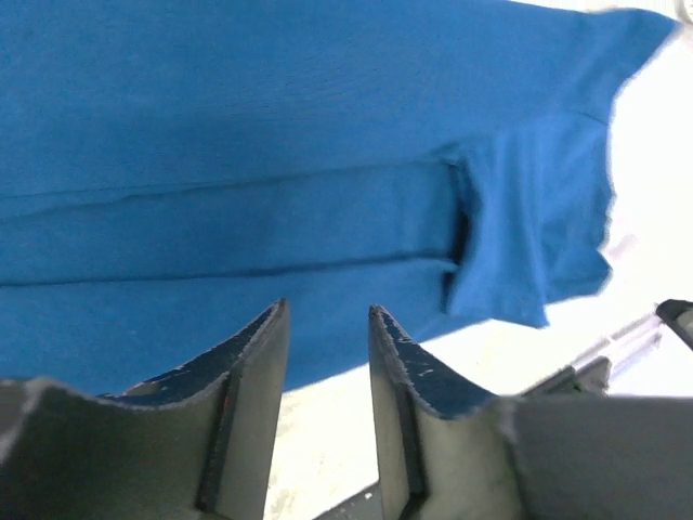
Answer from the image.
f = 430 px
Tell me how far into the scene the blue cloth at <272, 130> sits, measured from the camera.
210 mm
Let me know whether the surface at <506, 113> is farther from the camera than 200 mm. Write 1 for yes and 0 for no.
1
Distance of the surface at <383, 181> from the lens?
257 mm
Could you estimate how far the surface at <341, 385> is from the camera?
294 mm
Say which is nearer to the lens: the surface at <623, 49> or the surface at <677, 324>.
the surface at <677, 324>
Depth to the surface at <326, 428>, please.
297 mm
